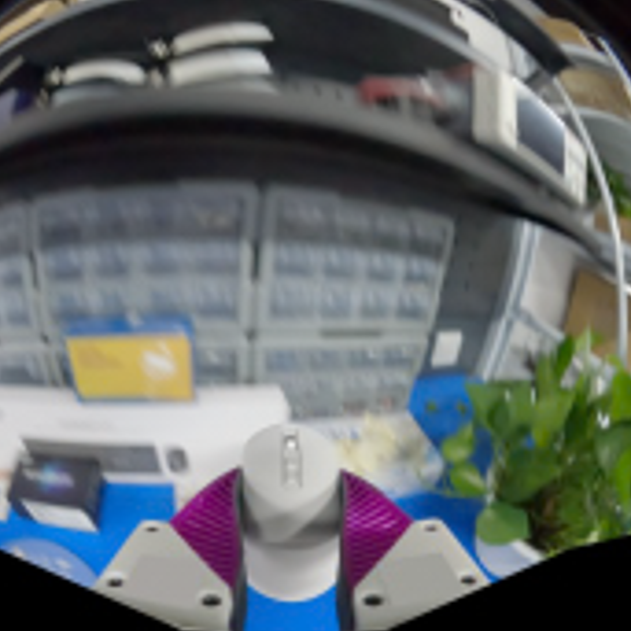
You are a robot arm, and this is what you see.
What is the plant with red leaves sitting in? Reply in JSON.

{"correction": "The plant's leaves are green, not red.", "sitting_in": "a white pot"}

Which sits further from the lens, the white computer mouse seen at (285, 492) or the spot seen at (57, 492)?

the spot seen at (57, 492)

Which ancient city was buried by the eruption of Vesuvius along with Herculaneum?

Pompeii was buried by the eruption in AD 79.

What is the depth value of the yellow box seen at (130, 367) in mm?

About 304 millimeters from the camera.

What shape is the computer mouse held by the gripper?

It is a rounded, elongated oval.

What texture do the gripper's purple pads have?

Fine parallel ridges

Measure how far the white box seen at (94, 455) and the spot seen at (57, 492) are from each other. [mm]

My estimate is 82 millimeters.

